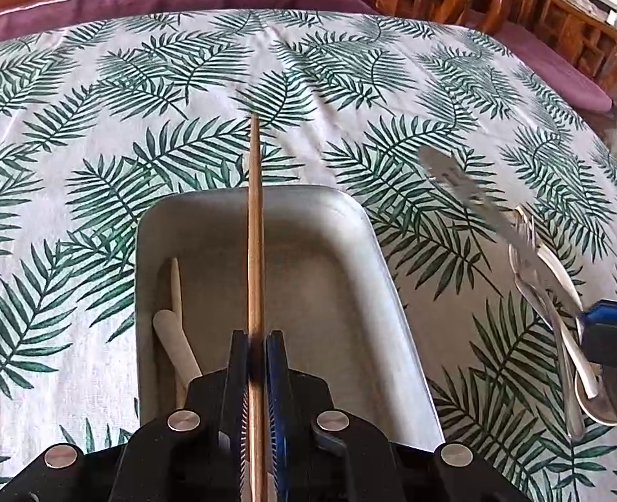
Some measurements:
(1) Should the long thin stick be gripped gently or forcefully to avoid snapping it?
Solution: gently
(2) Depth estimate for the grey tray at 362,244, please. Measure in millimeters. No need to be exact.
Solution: 218 mm.
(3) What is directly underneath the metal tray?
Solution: a leaf-print tablecloth
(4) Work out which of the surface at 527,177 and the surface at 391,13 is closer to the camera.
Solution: The surface at 527,177.
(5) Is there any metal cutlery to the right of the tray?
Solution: yes, there is
